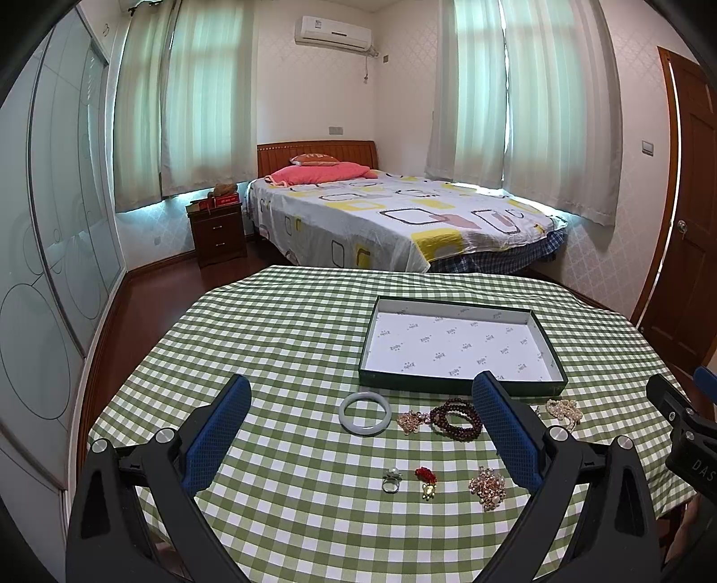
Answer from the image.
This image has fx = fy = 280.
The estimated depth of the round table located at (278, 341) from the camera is 0.473 metres.
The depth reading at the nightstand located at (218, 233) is 1.961 metres.
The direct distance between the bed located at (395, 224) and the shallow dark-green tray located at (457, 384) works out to 0.632 metres.
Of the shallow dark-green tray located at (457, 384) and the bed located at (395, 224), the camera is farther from the bed.
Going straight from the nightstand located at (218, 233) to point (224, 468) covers 2.112 metres.
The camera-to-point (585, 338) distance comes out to 0.457 metres.
